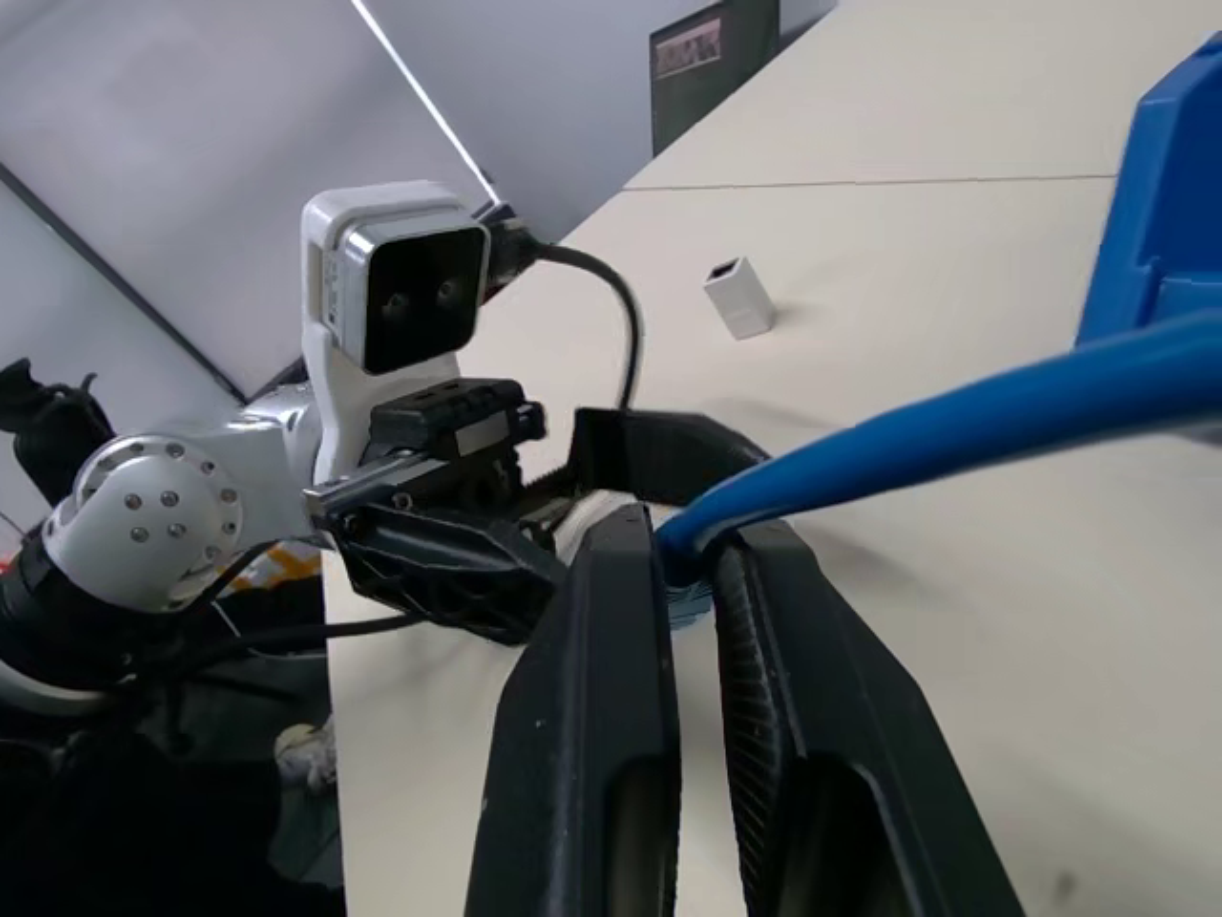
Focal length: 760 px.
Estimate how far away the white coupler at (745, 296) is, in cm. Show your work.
Actual size ≈ 2.3 cm
Opposite edges: (719, 312), (763, 286)
Size in the image = √((763 - 719)² + (312 - 286)²) = 51 px
Distance from the camera = focal length · actual size / size in the image = 760 · 2.3 / 51 = 34.3 cm
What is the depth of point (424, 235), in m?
0.189
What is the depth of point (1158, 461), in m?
0.194
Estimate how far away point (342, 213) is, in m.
0.183
